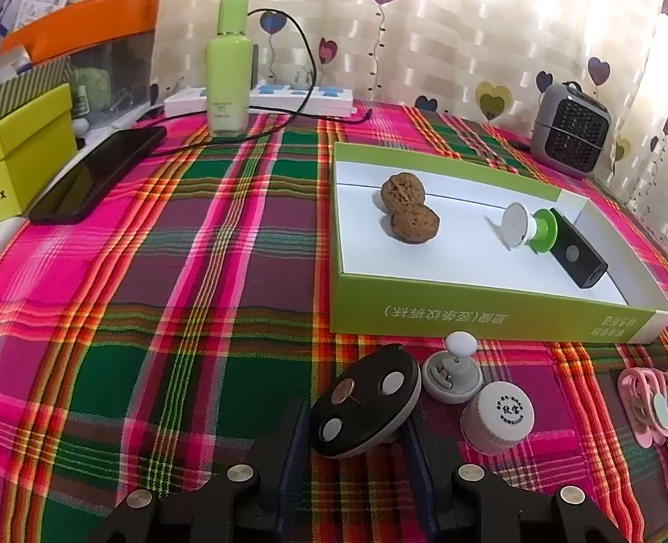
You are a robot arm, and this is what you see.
I'd like to know the distance between pixel (309, 503) and pixel (241, 244).
1) 2.5 in
2) 12.2 in
3) 5.6 in
4) 1.2 in
3
Is pixel (309, 503) less than 7.8 in from the camera?
1) No
2) Yes
2
What's the distance to pixel (611, 383) from the camera position?
1) 5.5 in
2) 2.7 in
1
How far does the camera sit from pixel (248, 70)?
1) 44.6 in
2) 11.8 in
3) 22.9 in
2
camera to pixel (73, 404) distance pls
1) 6.2 in
2) 4.3 in
2
i need the depth for pixel (144, 192)
1) 16.0 in
2) 5.2 in
3) 9.2 in
3
What's the depth of pixel (241, 244) in this frame?
1) 3.6 in
2) 16.0 in
3) 7.5 in
3
